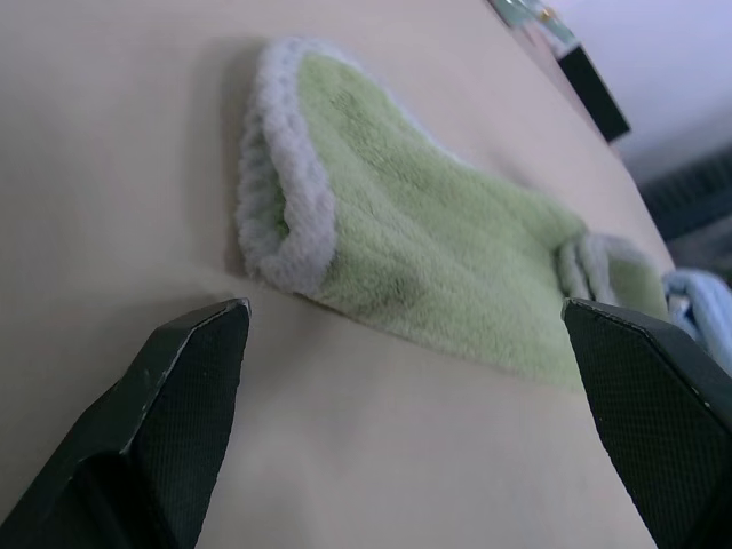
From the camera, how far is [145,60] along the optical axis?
11.6 cm

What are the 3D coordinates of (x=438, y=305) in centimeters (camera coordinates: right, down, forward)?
(2.3, 1.0, 14.7)

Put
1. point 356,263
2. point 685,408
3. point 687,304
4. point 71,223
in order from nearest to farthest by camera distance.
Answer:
1. point 685,408
2. point 71,223
3. point 356,263
4. point 687,304

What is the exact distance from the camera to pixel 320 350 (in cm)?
11.8

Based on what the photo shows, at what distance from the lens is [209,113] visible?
0.12 metres

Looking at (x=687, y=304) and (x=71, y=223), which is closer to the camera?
(x=71, y=223)

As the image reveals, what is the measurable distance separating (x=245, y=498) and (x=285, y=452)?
1.4 centimetres

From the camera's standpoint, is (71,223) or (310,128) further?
(310,128)

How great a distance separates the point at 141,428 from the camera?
0.189 feet

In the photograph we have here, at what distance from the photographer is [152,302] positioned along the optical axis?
0.305 ft

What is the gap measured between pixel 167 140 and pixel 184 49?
1.35 inches

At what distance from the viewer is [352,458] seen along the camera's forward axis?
113 mm

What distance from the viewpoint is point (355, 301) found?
0.12 m

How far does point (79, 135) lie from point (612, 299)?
262 millimetres

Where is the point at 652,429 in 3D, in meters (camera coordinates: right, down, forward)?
(0.044, 0.024, 0.070)

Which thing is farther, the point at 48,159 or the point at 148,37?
the point at 148,37

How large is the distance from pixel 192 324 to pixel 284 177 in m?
0.05

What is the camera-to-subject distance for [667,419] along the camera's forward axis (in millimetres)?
66

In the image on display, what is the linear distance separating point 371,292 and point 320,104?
6.2 centimetres

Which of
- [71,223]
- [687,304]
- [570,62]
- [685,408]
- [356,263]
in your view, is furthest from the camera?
[570,62]

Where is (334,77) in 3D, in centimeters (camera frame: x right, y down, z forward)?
(-1.1, -6.6, 14.8)

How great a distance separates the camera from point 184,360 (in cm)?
6.8
